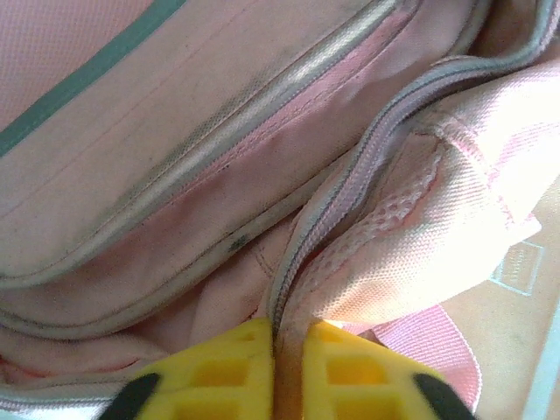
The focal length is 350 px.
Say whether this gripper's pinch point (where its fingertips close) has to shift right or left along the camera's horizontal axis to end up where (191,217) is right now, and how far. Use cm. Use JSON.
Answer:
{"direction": "left", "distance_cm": 2.9}

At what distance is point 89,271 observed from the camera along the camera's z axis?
0.355 ft

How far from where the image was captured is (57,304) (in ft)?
0.357

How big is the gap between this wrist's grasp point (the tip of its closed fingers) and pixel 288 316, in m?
0.017

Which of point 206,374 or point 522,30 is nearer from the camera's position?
point 206,374

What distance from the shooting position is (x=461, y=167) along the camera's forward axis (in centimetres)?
8.3

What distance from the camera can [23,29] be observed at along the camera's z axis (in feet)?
0.398

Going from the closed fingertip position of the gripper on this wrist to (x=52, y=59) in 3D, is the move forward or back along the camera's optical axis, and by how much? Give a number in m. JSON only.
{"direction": "forward", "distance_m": 0.022}

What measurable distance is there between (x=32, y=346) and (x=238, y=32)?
122mm

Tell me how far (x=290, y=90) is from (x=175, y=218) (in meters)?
0.053

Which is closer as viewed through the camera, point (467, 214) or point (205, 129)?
point (467, 214)

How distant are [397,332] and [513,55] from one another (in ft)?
0.298

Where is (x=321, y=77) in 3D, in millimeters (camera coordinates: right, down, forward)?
(13, -41, 106)

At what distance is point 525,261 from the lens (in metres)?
0.150

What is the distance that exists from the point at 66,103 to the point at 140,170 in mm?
35

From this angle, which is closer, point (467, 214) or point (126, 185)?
point (467, 214)

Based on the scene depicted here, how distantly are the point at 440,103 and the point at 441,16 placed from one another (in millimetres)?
40

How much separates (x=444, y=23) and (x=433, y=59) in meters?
0.012

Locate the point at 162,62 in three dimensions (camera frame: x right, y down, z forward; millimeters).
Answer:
(-37, -47, 108)

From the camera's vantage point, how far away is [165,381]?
6.2 centimetres

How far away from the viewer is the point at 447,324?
0.125 meters

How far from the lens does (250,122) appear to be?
102mm

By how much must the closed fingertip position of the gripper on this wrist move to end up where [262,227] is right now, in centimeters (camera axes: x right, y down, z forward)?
(-0.6, -3.0, 1.4)

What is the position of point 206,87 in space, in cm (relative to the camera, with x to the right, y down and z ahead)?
(-2.2, -3.8, 10.5)

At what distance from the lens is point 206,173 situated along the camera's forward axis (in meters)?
0.108
